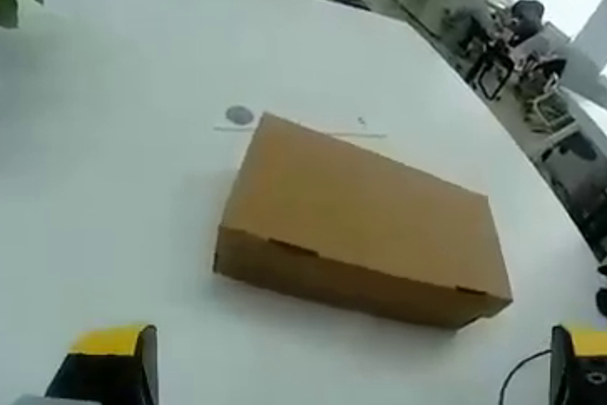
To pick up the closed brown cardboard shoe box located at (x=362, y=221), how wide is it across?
6.6 inches
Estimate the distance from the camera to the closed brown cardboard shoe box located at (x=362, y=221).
12.5 inches
